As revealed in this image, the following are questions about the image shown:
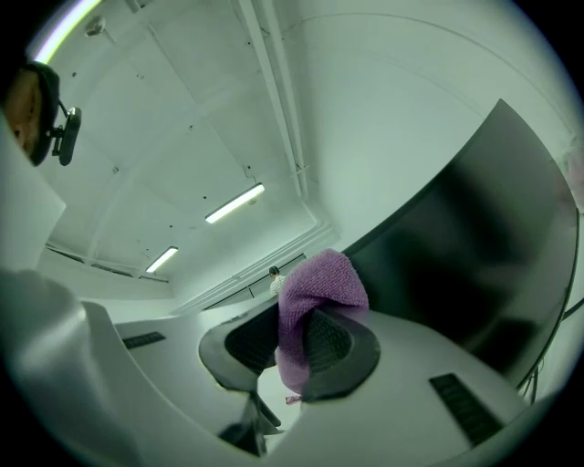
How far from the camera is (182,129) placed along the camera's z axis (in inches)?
53.64

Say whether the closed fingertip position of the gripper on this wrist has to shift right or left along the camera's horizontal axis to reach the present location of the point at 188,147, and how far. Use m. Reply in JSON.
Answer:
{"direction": "left", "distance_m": 1.555}

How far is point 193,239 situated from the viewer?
3.299 metres

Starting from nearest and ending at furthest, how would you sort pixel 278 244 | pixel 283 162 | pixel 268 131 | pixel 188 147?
pixel 188 147 → pixel 268 131 → pixel 283 162 → pixel 278 244

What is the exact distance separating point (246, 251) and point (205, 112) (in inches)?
127.12

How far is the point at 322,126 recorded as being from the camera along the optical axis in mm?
1647

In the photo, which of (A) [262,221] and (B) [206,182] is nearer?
(B) [206,182]

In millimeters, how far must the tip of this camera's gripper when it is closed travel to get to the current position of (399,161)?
1451

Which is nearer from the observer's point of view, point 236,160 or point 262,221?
point 236,160

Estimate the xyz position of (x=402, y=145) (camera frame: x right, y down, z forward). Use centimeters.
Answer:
(92.1, -67.4, 84.0)

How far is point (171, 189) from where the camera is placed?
6.493ft

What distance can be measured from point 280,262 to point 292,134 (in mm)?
2912

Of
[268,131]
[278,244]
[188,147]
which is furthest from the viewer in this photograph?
[278,244]

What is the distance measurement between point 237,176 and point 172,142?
135.3cm

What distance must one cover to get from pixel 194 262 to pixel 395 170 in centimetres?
521.7

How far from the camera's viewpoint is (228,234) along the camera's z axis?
3868mm

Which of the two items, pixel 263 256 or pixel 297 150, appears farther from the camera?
pixel 263 256

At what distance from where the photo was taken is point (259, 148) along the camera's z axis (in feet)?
7.675

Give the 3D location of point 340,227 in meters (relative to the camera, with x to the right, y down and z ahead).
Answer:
(1.270, -0.001, 3.352)

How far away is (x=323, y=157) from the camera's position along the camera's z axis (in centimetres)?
218.2

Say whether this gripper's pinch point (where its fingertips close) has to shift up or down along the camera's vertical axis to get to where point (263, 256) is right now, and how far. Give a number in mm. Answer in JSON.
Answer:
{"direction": "down", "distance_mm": 622}

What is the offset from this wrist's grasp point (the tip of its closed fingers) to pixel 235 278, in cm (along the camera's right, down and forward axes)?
(-139.5, 126.0, 317.0)

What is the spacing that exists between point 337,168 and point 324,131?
0.594m

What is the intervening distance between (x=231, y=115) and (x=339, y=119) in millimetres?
1539

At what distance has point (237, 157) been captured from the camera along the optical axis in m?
2.273

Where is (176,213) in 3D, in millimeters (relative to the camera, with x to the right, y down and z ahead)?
(-2425, -292, 2433)

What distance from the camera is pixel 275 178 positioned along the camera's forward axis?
315.7 centimetres
